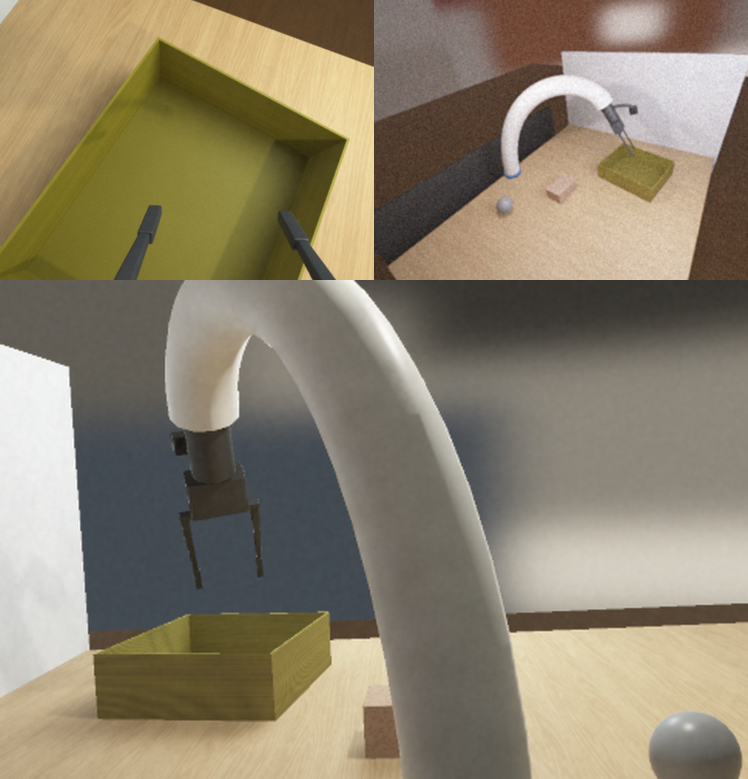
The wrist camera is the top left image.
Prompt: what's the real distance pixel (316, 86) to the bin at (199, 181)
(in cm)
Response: 21.6 cm

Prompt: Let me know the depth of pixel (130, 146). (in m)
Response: 0.320 m

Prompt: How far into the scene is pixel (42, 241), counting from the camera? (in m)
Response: 0.271 m

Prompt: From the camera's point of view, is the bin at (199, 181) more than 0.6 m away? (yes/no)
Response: no

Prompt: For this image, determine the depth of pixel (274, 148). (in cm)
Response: 33.3 cm

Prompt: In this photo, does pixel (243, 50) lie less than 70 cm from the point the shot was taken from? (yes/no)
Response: yes

